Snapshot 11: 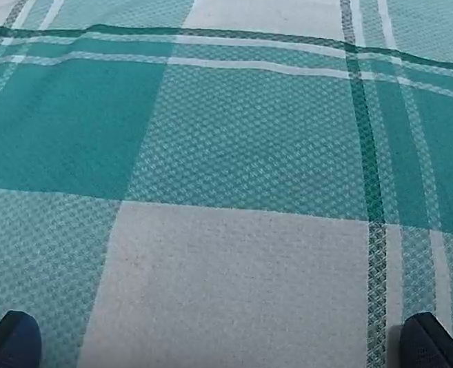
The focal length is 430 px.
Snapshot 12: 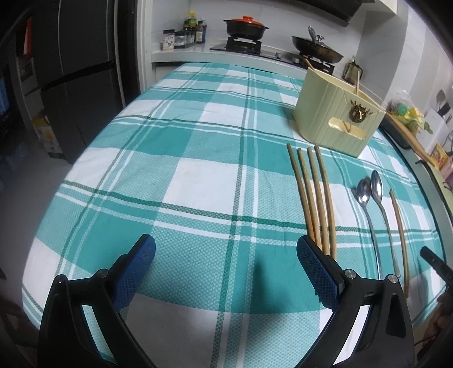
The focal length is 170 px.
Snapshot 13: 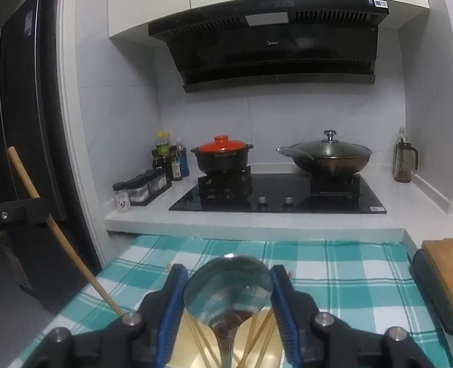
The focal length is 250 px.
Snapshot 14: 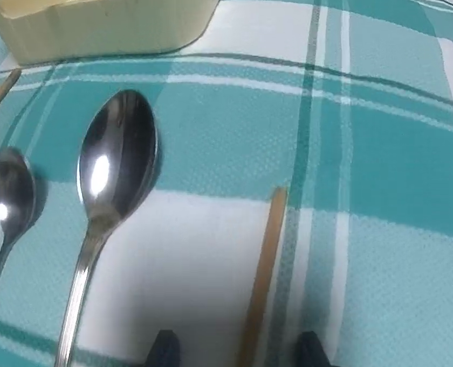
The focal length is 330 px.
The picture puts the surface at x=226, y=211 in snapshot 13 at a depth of 83.9 centimeters.
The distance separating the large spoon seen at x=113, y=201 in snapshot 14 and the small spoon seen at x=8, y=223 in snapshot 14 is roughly 6.0 centimeters.
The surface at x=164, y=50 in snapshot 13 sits 119.7 centimeters from the camera.
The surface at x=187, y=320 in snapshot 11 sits 11.0 centimeters from the camera.
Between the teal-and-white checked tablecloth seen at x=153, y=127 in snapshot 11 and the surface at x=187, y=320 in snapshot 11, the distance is 7.3 centimeters.
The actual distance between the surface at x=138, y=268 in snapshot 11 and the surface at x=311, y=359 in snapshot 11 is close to 5.4 centimeters.
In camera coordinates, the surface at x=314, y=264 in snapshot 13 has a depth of 59.5 centimeters.
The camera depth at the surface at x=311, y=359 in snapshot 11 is 10.3 centimeters.
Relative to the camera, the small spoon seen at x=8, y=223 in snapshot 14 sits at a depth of 13.8 centimeters.
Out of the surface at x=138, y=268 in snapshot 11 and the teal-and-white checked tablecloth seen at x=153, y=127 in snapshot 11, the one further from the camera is the teal-and-white checked tablecloth seen at x=153, y=127 in snapshot 11.
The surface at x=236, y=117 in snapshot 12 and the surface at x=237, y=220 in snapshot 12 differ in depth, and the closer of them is the surface at x=237, y=220 in snapshot 12.
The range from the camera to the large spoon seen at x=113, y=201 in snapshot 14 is 13.7 centimeters.
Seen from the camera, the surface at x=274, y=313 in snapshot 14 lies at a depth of 11.9 centimeters.
